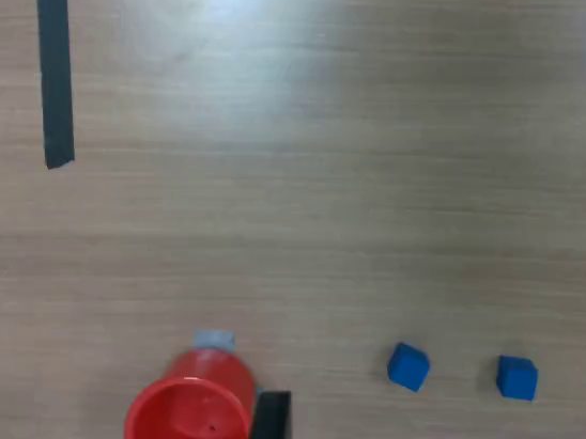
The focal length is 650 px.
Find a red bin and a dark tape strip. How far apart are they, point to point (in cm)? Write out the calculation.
Red bin: at (194, 407), depth ≈ 55.2 cm
Dark tape strip: at (52, 65), depth ≈ 51.3 cm
Gap in the image plane ≈ 29.7 cm
Depth gap = 55.2 − 51.3 = 3.9 cm
Straight-line distance = √(gap in the image plane² + depth gap²) = √(29.7² + 3.9²) = 30.0 cm
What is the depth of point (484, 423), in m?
0.562
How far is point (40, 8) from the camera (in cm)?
50.5
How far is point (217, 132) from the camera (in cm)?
52.1
